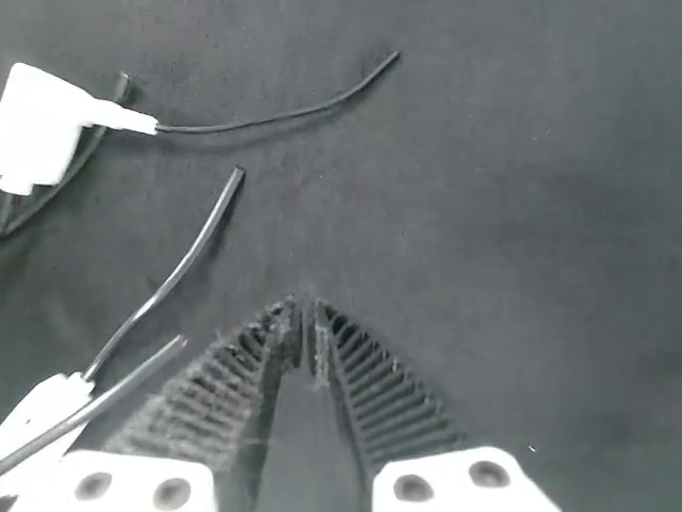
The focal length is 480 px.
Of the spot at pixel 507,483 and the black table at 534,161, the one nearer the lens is the spot at pixel 507,483.
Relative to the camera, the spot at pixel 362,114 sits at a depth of 24 centimetres.
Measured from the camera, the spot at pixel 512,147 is 24 centimetres away.
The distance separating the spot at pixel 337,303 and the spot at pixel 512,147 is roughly 12 centimetres.
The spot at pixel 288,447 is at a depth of 25 centimetres.
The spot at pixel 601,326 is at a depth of 25 centimetres.
